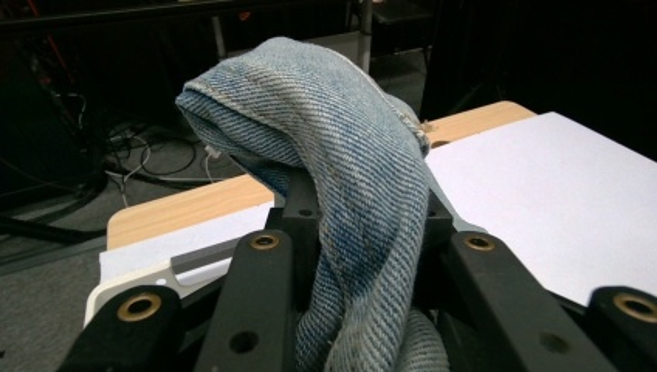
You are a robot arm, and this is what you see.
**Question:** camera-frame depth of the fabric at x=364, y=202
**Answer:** 7.9 cm

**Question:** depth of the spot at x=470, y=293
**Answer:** 6.4 cm

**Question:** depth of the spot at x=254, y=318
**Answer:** 5.3 cm

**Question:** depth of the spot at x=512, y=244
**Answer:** 41.4 cm

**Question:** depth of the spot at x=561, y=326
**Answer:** 5.2 cm

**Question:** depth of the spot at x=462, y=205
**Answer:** 46.5 cm

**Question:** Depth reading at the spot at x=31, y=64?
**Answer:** 122.8 cm

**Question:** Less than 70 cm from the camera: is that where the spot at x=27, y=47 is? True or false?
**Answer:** False

